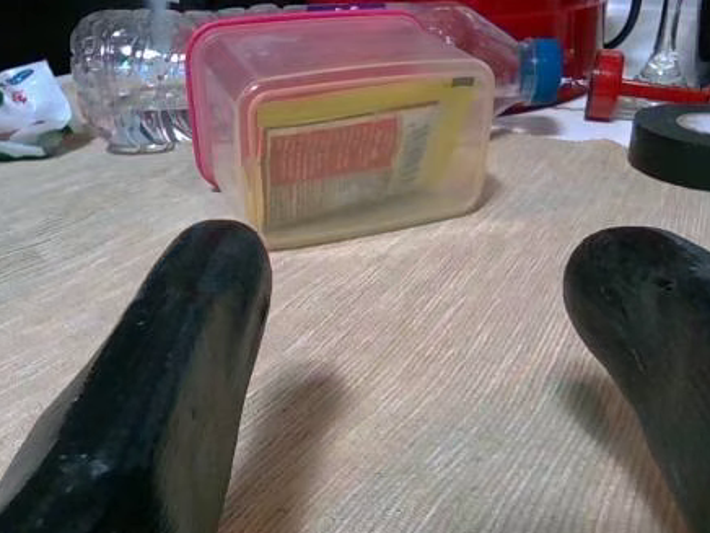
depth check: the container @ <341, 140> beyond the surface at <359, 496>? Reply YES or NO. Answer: YES
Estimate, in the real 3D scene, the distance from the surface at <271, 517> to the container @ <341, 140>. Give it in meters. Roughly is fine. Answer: about 0.12 m
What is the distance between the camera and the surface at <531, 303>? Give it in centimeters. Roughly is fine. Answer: about 18 cm
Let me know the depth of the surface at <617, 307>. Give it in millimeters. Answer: about 90 mm
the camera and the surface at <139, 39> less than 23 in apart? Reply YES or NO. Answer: YES
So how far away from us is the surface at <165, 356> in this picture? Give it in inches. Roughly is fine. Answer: about 3 in
